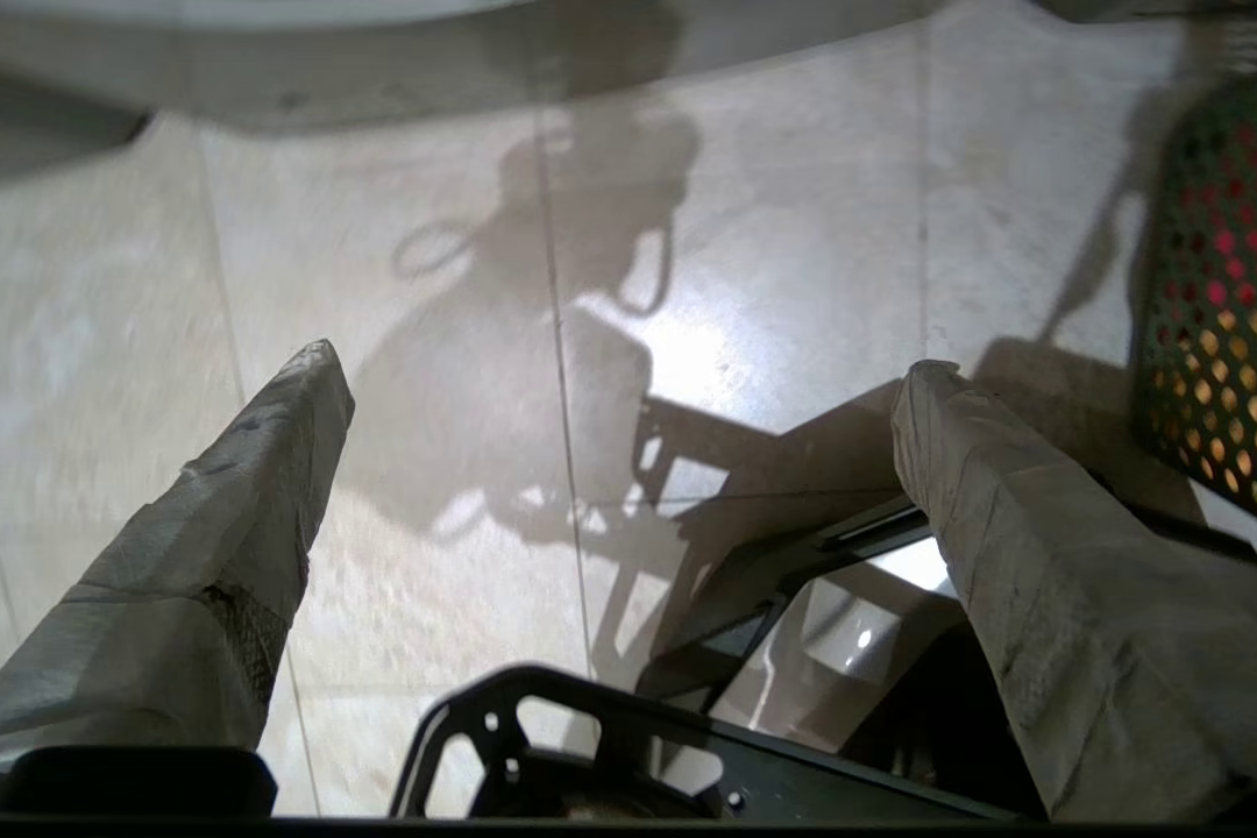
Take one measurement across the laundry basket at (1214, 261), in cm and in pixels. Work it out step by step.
Actual size ≈ 31.2 cm
Edge pixels: (1214, 89), (1214, 491)
Apparent size = 491 - 89 = 402 px
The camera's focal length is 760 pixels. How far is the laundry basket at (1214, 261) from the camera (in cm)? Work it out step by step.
Distance from the camera = focal length × actual size / apparent size = 760 × 31.2 / 402 = 59.0 cm
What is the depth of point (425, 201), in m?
0.73
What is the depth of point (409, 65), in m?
0.51
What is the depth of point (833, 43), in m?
0.65
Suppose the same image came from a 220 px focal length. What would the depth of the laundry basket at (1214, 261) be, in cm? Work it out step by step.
Distance from the camera = focal length × actual size / apparent size = 220 × 31.2 / 402 = 17.1 cm
